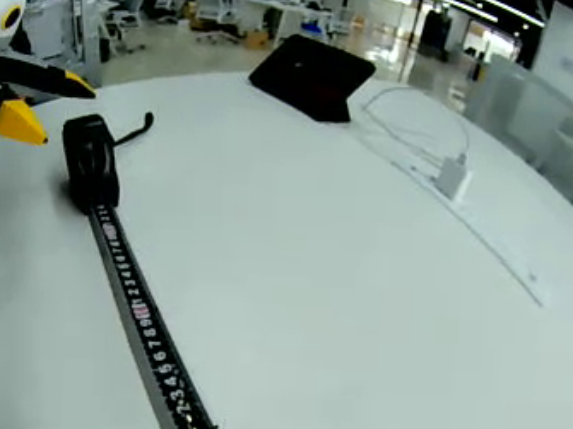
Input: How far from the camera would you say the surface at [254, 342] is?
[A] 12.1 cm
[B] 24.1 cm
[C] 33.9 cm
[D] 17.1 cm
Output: B
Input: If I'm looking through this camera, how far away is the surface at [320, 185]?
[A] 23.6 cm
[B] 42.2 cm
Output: B
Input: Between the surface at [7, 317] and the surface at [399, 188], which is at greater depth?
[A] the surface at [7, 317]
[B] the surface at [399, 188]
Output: B
